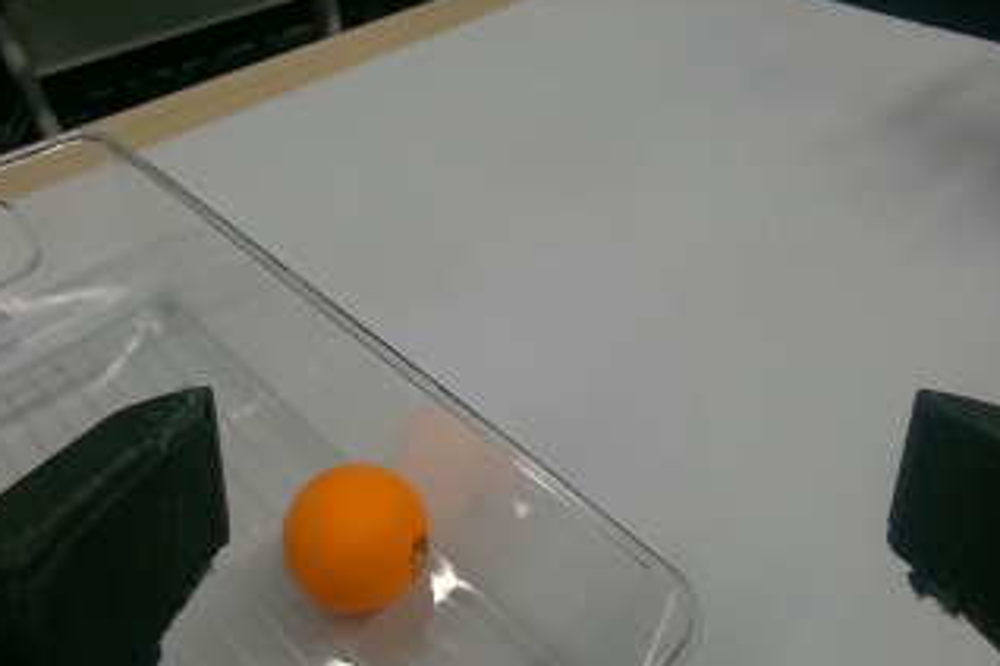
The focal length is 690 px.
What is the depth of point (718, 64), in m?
0.481
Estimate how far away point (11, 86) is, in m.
1.392
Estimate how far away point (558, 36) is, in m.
0.514
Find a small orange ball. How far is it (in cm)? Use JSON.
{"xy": [356, 519], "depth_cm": 18.2}
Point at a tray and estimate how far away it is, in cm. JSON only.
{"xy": [48, 293], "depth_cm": 27.9}
